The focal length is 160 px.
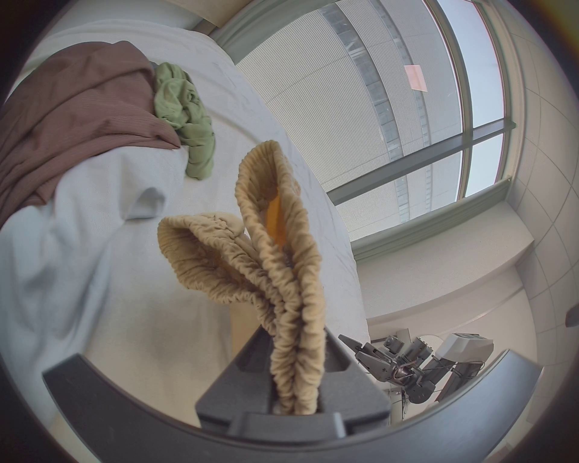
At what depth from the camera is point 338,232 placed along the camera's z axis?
3.557ft

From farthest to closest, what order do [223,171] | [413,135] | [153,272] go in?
[413,135], [223,171], [153,272]

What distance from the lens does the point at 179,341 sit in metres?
0.125

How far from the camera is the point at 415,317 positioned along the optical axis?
5.555 ft

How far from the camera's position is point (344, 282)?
0.759 meters

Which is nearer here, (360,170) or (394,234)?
(360,170)

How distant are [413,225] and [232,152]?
1.973 m

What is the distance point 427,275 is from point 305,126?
2.094 m

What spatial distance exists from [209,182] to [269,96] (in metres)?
1.113

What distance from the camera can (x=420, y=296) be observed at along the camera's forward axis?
142.3cm

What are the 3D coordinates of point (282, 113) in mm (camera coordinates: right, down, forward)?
(-51, -896, 1005)

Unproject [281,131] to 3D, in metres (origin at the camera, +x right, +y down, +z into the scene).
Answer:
(-0.046, -0.574, 0.800)

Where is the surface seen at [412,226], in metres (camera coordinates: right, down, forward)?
(1.422, -0.065, 1.530)

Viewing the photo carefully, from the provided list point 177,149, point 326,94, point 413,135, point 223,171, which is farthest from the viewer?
point 413,135

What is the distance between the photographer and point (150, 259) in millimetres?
134

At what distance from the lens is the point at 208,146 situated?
205 millimetres

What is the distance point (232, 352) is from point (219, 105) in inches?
21.44

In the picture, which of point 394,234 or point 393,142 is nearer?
point 393,142

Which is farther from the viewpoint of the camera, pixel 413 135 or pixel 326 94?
pixel 413 135

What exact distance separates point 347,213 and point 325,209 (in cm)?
80.1

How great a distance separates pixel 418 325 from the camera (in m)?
1.617

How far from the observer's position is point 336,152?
1232mm

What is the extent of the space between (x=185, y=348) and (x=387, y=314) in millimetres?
2157
